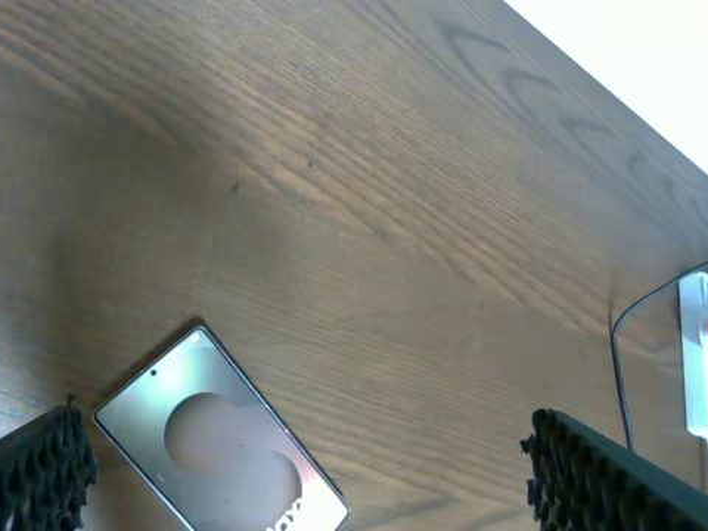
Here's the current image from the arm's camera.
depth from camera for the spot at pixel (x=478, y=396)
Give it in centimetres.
Approx. 42.1 centimetres
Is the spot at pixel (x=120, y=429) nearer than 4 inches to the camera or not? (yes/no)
No
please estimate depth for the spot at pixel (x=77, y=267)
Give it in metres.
Approx. 0.263 metres
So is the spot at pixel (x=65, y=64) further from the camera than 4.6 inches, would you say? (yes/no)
Yes
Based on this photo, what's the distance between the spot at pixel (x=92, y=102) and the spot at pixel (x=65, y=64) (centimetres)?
Approx. 2.7 centimetres
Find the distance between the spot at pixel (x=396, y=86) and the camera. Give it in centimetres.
Approx. 43.9 centimetres
